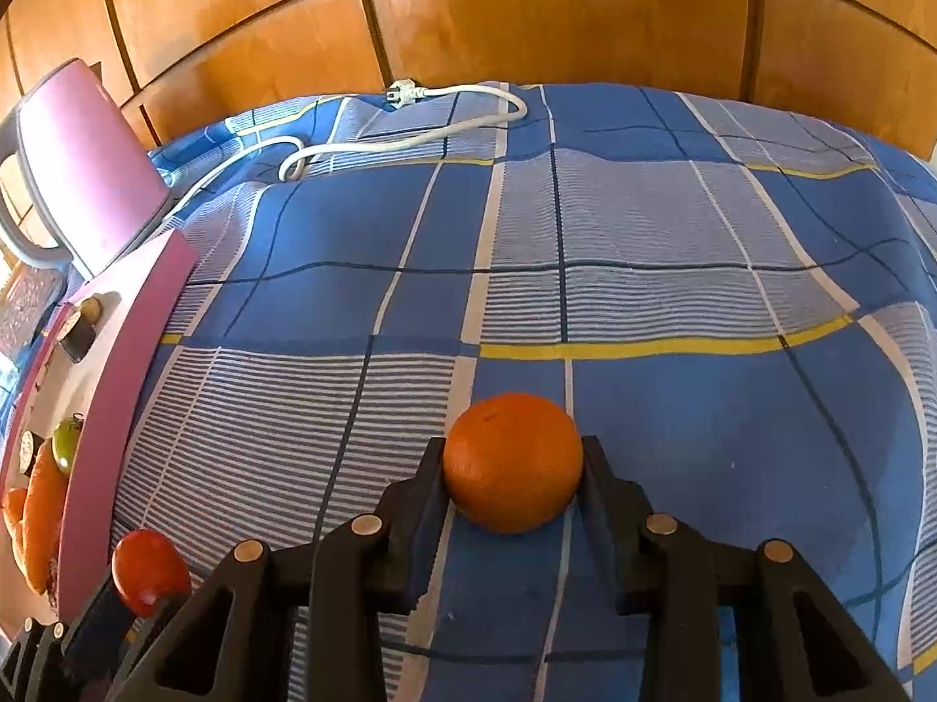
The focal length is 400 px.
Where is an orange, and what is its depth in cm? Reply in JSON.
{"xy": [512, 463], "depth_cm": 9.6}
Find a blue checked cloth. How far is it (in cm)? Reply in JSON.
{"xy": [788, 334], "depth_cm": 14.4}
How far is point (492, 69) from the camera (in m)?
0.343
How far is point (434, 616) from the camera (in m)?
0.093
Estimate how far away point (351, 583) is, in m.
0.060
